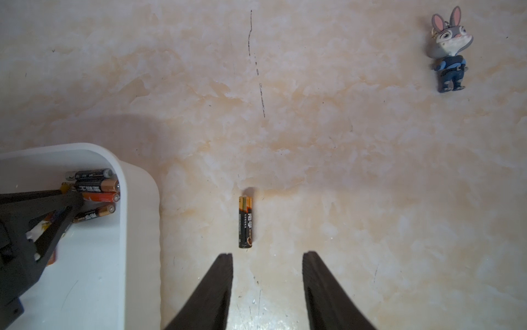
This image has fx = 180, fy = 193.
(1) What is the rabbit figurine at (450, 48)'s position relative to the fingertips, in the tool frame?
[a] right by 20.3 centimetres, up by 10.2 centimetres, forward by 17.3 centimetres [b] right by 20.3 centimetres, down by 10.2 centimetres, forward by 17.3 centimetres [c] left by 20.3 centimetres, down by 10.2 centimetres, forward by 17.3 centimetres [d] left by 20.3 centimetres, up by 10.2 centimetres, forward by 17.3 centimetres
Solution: [a] right by 20.3 centimetres, up by 10.2 centimetres, forward by 17.3 centimetres
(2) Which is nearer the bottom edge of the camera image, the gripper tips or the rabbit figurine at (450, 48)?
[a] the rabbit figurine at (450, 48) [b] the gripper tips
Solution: [b] the gripper tips
